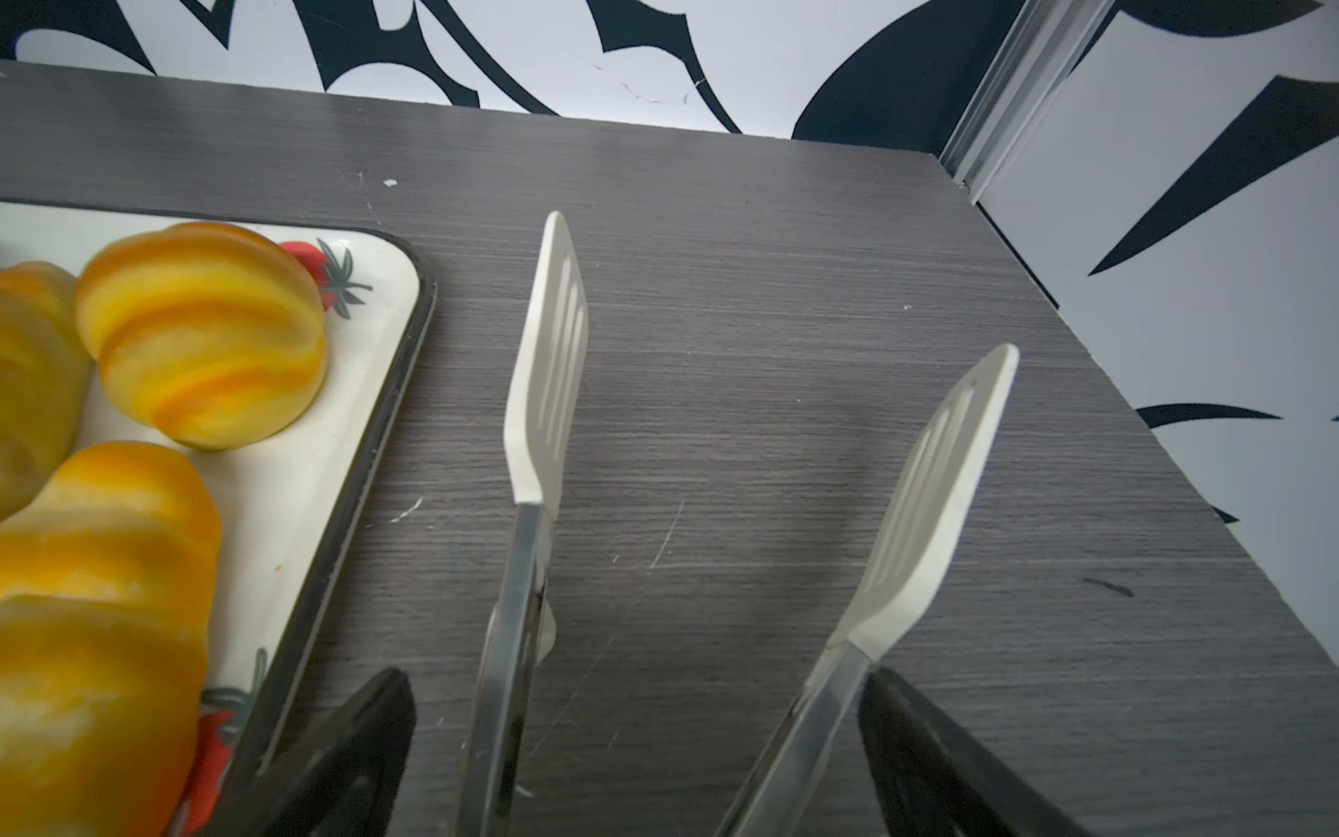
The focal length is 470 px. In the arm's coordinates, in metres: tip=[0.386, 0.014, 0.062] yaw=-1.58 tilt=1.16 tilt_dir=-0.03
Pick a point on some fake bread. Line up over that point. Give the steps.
Fake bread: at (109, 579)
Going straight down, the gripper lands at: (623, 733)
Gap right in the picture ≈ -0.126 m
Gap up in the picture ≈ 0.025 m
Picture right, in the arm's axes = (cos(yaw), sin(yaw)) = (cos(-1.58), sin(-1.58)) = (-0.009, -1.000)
Picture up, in the arm's axes = (-sin(yaw), cos(yaw)) = (1.000, -0.009)
Move = gap right × picture right + gap up × picture up = -0.126 × (-0.009, -1.000) + 0.025 × (1.000, -0.009) = (0.026, 0.126) m
Goal = tip + move = (0.386, 0.014) + (0.026, 0.126) = (0.412, 0.140) m
Length of the move = √(0.026² + 0.126²) = 0.129 m
Lined up before the move (within 0.02 m)? 0.129 ≥ 0.02, so no
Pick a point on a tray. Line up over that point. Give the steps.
Tray: at (340, 448)
Going straight down, the gripper lands at: (623, 733)
Gap right in the picture ≈ -0.105 m
Gap up in the picture ≈ 0.082 m
Picture right, in the arm's axes = (cos(yaw), sin(yaw)) = (cos(-1.58), sin(-1.58)) = (-0.009, -1.000)
Picture up, in the arm's axes = (-sin(yaw), cos(yaw)) = (1.000, -0.009)
Move = gap right × picture right + gap up × picture up = -0.105 × (-0.009, -1.000) + 0.082 × (1.000, -0.009) = (0.083, 0.104) m
Goal = tip + move = (0.386, 0.014) + (0.083, 0.104) = (0.469, 0.118) m
Length of the move = √(0.083² + 0.104²) = 0.133 m
Lined up before the move (within 0.02 m)? 0.133 ≥ 0.02, so no
